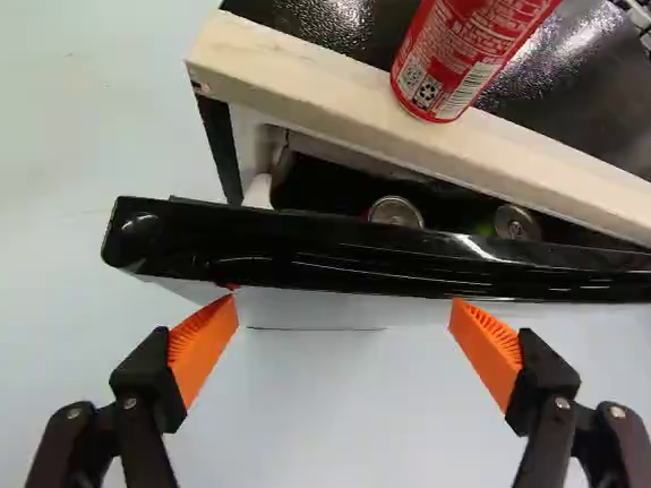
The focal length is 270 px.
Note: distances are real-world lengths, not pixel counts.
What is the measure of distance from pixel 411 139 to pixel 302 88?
0.258 feet

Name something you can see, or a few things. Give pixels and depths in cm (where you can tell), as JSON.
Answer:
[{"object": "fridge door", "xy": [313, 258]}, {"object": "red can", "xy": [477, 41], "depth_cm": 12.6}]

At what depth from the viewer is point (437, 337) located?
96.6 centimetres

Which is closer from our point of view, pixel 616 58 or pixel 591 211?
pixel 591 211

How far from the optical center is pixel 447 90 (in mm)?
153

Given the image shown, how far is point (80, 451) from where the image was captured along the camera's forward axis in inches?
3.87

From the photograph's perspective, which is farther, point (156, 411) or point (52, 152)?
point (52, 152)

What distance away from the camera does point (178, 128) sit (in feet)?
3.321

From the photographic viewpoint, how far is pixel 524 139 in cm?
19.6

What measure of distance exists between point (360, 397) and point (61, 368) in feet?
2.643

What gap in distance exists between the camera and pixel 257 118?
20.1 centimetres

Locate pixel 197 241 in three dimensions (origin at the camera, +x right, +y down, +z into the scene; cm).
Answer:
(-6.7, -0.1, 14.9)

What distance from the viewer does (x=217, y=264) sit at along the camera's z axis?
15.3 centimetres

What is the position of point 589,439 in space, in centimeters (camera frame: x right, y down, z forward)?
(10.0, 7.4, 9.2)

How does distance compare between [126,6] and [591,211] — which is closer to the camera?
[591,211]

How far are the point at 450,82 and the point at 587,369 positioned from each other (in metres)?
1.521

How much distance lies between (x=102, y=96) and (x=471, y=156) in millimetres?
1278

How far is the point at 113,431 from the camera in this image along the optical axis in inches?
4.23
